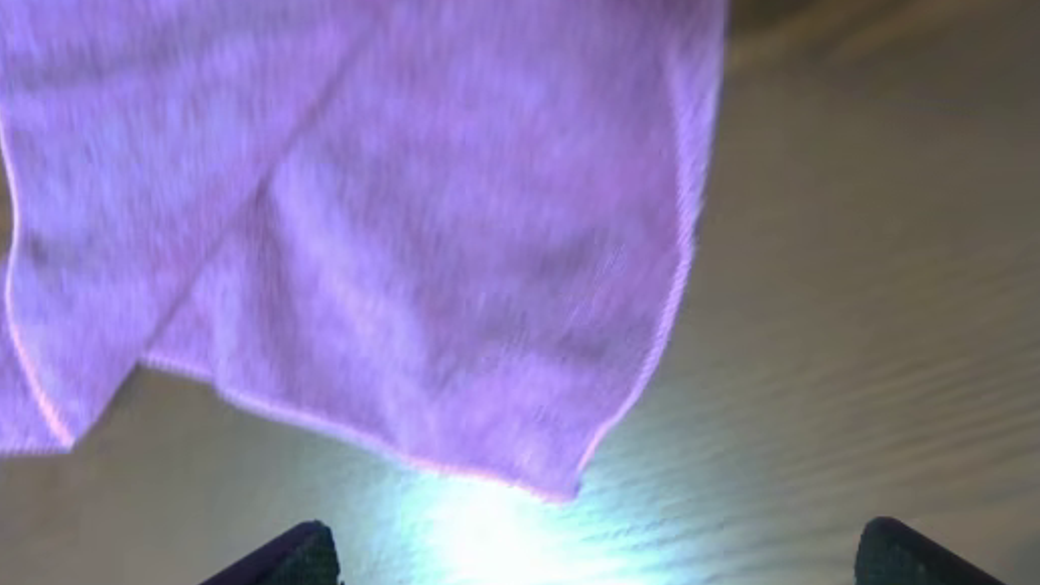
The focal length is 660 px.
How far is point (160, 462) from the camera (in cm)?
24.1
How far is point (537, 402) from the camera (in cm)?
22.9
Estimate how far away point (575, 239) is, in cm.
21.6
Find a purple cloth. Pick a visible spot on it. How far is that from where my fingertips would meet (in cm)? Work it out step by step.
Where the fingertips would meet: at (587, 570), depth ≈ 9.5 cm
Purple cloth: at (359, 164), depth ≈ 21.4 cm
Forward = object depth - fingertip depth = 21.4 - 9.5 = 11.9 cm
Right of the fingertips ≈ -7.5 cm
Down from the fingertips ≈ -8.9 cm
Straight-line distance = √(forward² + right² + down²) = √(11.9² + (-7.5)² + (-8.9)²) = 16.6 cm
